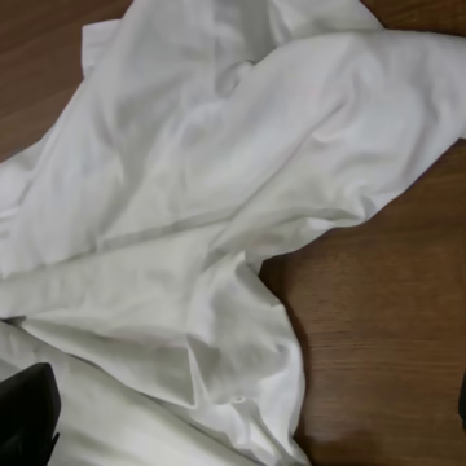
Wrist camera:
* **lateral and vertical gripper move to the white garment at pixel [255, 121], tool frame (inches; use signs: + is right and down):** (-0.3, -1.1)
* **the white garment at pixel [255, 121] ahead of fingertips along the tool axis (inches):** 7.1
